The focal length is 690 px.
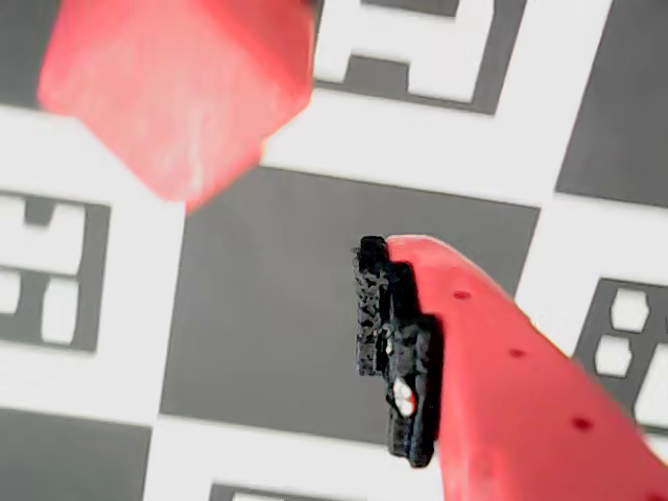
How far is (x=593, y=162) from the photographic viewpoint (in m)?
0.15

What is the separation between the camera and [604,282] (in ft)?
0.55

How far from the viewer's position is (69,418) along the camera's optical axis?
18.3 centimetres

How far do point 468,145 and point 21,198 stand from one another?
0.10 m

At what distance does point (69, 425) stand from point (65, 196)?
6.8cm

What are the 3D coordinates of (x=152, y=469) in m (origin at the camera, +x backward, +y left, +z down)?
(-0.190, 0.058, 0.063)

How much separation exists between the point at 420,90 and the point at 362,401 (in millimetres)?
82

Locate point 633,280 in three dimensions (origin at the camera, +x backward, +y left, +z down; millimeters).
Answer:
(-166, -68, 8)

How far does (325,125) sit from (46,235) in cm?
7.2

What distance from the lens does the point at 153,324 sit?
6.70 inches

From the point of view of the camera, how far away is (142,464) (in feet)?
0.62

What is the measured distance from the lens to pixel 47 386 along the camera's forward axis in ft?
0.58

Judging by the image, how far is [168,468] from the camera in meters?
0.19

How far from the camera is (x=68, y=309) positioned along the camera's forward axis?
6.63 inches

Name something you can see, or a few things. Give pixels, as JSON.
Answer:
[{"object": "red cube", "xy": [179, 89]}]
